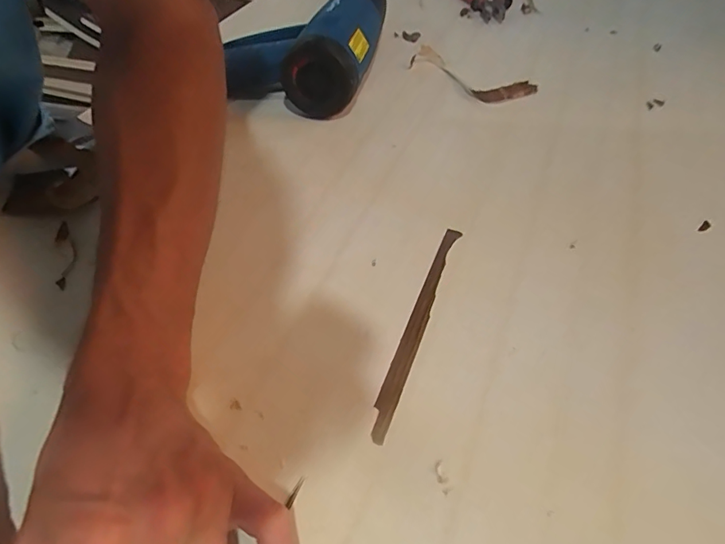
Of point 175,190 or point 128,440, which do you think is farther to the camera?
point 175,190

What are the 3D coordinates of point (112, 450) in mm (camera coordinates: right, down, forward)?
(-103, 73, 190)

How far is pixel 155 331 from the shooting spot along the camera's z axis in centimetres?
23.4

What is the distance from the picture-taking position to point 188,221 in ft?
0.845

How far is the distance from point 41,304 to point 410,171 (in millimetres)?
294

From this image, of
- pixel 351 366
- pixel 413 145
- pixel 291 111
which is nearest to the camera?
pixel 351 366

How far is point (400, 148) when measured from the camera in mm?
415

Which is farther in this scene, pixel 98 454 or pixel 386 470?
pixel 386 470

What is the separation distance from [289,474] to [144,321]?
10.6cm

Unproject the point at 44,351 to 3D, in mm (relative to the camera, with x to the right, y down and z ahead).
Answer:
(-197, 49, 287)

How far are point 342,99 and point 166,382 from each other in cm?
29.9

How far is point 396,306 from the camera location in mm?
302

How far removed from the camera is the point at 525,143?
1.347 feet

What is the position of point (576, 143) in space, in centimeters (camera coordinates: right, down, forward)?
(19.1, -11.5, 40.6)

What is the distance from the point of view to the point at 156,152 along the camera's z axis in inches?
9.85

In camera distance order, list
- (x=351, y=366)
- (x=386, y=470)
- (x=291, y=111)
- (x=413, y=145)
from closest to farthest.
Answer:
(x=386, y=470) < (x=351, y=366) < (x=413, y=145) < (x=291, y=111)

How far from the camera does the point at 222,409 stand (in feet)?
0.840

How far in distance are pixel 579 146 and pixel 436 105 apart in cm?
14.3

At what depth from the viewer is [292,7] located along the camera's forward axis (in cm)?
79.4

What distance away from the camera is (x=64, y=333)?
11.60 inches

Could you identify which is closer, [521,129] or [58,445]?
[58,445]

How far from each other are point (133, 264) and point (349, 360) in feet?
0.422

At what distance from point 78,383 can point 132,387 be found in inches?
0.94
